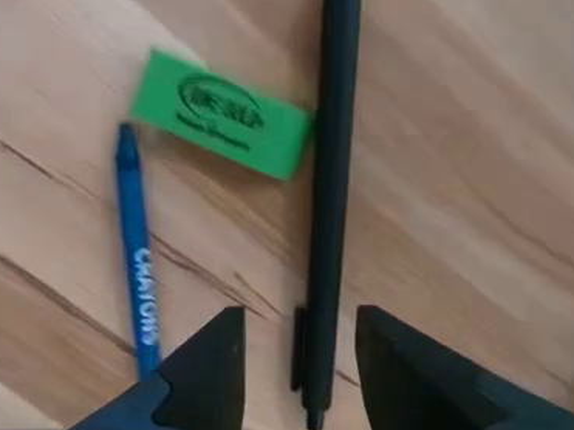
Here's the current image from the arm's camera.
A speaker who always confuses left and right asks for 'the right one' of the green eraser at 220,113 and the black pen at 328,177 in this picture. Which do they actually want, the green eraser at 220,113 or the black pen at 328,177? The green eraser.
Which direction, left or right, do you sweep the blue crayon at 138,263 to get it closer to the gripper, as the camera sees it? Right.
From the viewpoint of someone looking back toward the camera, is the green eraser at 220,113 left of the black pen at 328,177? No.
